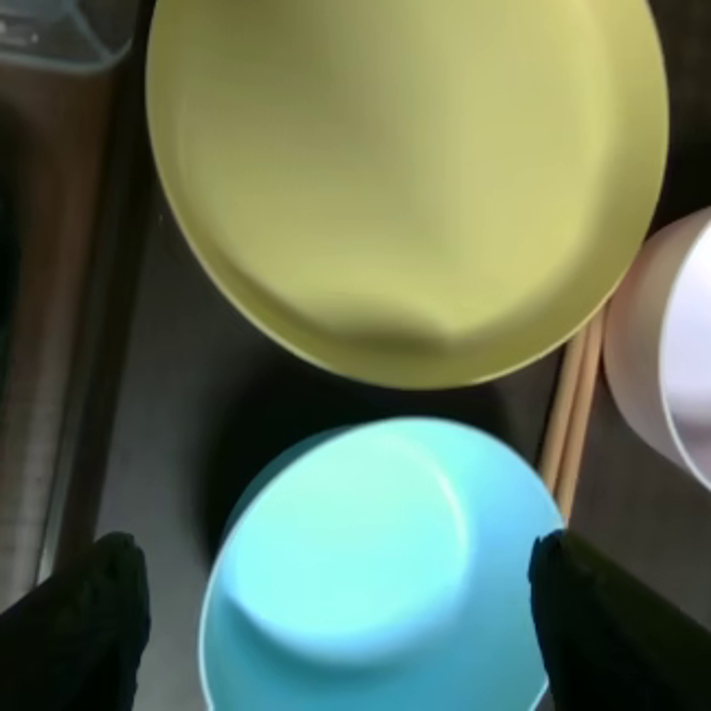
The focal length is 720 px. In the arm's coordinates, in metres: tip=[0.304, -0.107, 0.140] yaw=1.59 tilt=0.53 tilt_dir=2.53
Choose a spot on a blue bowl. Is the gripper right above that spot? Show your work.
Blue bowl: pixel (365, 604)
Spot straight below the gripper: (184, 400)
Gap right in the image ≈ 0.065 m
Gap up in the image ≈ -0.076 m
Image right, in the arm's axes = (cos(yaw), sin(yaw)) = (cos(1.59), sin(1.59)) = (-0.019, 1.000)
Image up, in the arm's axes = (-sin(yaw), cos(yaw)) = (-1.000, -0.019)
Move = gap right × image right + gap up × image up = 0.065 × (-0.019, 1.000) + (-0.076) × (-1.000, -0.019) = (0.075, 0.066) m
Target = tip + move = (0.304, -0.107) + (0.075, 0.066) = (0.379, -0.041) m
Length of the move = √(0.075² + 0.066²) = 0.100 m
Lined up (within 0.02 m)? 0.100 ≥ 0.02, so no
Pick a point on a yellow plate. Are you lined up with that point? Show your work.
Yellow plate: pixel (409, 75)
Spot straight below the gripper: (184, 400)
Gap right in the image ≈ 0.076 m
Gap up in the image ≈ 0.113 m
Image right, in the arm's axes = (cos(yaw), sin(yaw)) = (cos(1.59), sin(1.59)) = (-0.019, 1.000)
Image up, in the arm's axes = (-sin(yaw), cos(yaw)) = (-1.000, -0.019)
Move = gap right × image right + gap up × image up = 0.076 × (-0.019, 1.000) + 0.113 × (-1.000, -0.019) = (-0.114, 0.074) m
Target = tip + move = (0.304, -0.107) + (-0.114, 0.074) = (0.190, -0.033) m
Length of the move = √((-0.114)² + 0.074²) = 0.136 m
Lined up (within 0.02 m)? 0.136 ≥ 0.02, so no
